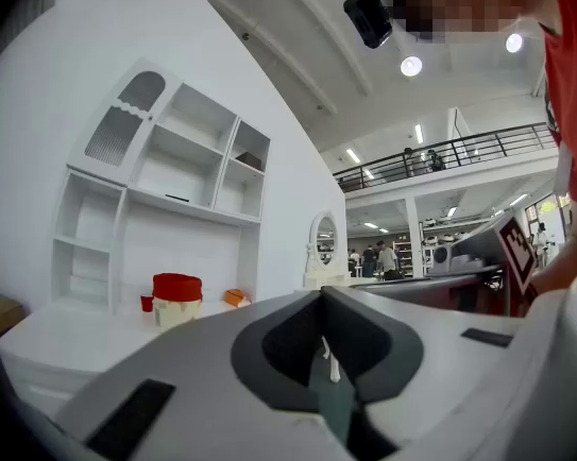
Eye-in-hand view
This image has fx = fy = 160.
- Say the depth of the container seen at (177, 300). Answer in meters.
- About 0.47m.
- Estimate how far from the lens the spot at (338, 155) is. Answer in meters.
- About 4.37m.
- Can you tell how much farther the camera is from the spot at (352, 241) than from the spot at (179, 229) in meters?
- About 4.55m.
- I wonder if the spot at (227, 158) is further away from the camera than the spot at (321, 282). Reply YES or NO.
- NO.
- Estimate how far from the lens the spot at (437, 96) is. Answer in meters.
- About 1.99m.
